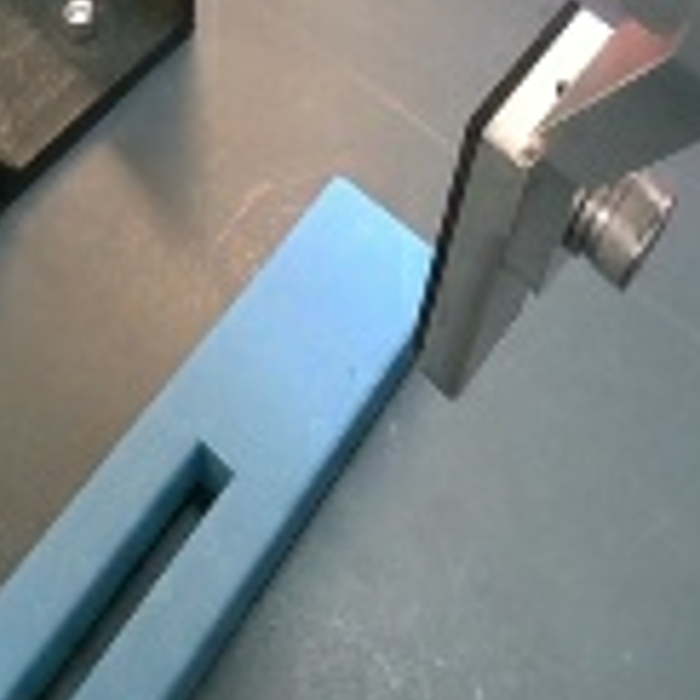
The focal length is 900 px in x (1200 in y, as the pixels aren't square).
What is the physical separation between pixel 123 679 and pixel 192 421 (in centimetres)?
4.9

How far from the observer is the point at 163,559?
0.21 meters

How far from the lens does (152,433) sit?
0.685 feet

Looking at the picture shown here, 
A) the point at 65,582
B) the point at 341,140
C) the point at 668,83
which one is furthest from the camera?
the point at 341,140

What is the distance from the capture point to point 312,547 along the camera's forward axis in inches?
8.64

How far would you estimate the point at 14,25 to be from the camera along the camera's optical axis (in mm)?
276

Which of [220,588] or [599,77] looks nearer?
[599,77]

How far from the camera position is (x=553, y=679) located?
21.5 cm

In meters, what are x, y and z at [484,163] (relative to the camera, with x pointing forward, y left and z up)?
(0.118, -0.017, 0.018)

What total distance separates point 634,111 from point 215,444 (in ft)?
0.43

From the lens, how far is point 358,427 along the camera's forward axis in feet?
0.74

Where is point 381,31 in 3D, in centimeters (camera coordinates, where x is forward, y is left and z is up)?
(30.8, -1.0, 8.2)

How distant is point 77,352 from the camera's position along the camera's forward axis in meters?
0.23

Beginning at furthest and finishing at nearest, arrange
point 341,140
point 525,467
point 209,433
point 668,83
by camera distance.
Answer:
point 341,140, point 525,467, point 209,433, point 668,83

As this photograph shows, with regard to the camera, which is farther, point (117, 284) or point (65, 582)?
point (117, 284)

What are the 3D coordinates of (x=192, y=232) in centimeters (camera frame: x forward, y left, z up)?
(25.7, 4.6, 2.6)

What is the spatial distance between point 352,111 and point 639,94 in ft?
0.64

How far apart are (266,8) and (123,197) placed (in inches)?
3.20

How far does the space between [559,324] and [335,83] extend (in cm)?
9.2

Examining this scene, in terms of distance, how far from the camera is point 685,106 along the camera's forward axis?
9.8 centimetres

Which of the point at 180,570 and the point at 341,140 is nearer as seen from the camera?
the point at 180,570

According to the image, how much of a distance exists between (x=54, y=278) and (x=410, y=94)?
12.4cm

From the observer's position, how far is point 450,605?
0.717 feet
